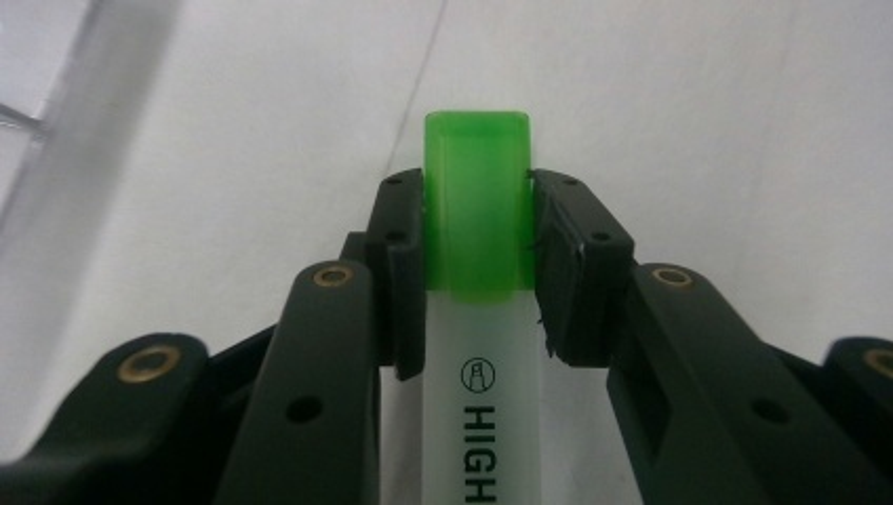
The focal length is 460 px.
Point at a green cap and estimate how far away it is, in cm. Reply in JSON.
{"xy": [479, 198], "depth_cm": 9.1}
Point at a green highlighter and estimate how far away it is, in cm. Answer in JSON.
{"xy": [481, 362], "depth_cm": 8.9}
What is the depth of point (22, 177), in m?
0.12
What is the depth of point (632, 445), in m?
0.07
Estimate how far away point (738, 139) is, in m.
0.12
